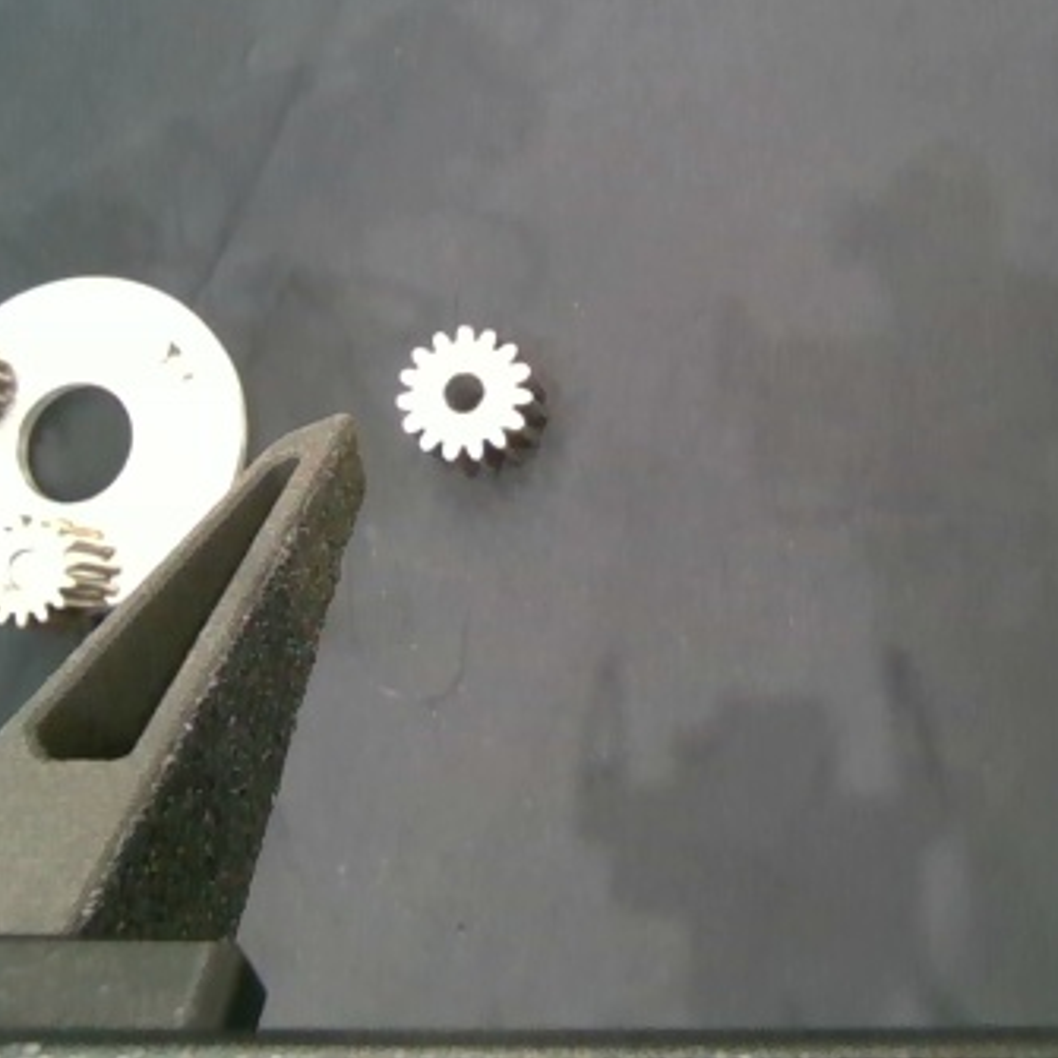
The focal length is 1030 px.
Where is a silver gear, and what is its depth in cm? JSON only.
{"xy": [55, 570], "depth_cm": 37.4}
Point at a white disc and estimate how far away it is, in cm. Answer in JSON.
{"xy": [90, 333], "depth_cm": 41.5}
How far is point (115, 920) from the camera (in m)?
0.069
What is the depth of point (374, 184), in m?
0.425
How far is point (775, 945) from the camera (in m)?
0.363
